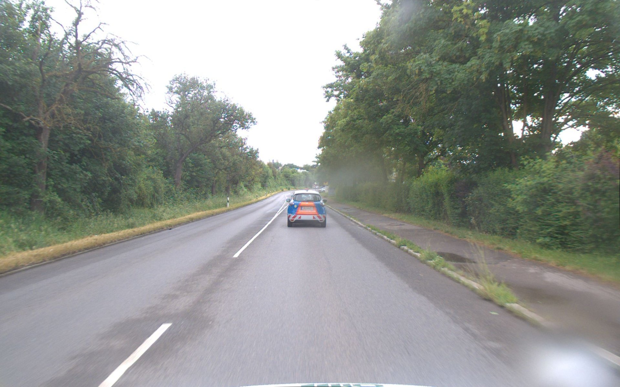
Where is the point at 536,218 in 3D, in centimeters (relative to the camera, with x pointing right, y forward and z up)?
(581, 1370, -70)

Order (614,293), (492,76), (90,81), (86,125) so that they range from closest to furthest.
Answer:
(614,293) → (492,76) → (86,125) → (90,81)

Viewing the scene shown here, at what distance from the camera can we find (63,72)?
23866 mm

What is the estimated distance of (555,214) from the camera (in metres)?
12.8

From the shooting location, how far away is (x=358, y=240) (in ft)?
53.2

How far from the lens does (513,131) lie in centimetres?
1798

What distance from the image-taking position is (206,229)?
70.4ft

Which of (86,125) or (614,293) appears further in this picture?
(86,125)

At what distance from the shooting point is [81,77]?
20927 mm

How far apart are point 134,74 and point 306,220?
9183mm

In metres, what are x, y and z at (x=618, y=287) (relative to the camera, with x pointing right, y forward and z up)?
(4.61, 7.92, -1.41)

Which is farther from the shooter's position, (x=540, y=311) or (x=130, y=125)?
(x=130, y=125)

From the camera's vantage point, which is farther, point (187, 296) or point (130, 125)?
point (130, 125)

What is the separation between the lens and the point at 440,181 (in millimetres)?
24970

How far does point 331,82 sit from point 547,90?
93.3ft

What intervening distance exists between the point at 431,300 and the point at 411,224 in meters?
15.3

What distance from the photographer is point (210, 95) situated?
42.2 meters

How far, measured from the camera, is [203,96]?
39508 millimetres

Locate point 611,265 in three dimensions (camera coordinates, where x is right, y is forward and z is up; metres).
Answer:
(5.16, 9.07, -1.26)

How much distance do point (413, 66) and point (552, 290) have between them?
953 cm

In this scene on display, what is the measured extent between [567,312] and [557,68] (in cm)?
1344

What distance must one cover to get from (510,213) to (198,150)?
32542 mm

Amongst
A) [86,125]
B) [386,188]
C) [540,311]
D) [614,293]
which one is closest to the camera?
[540,311]
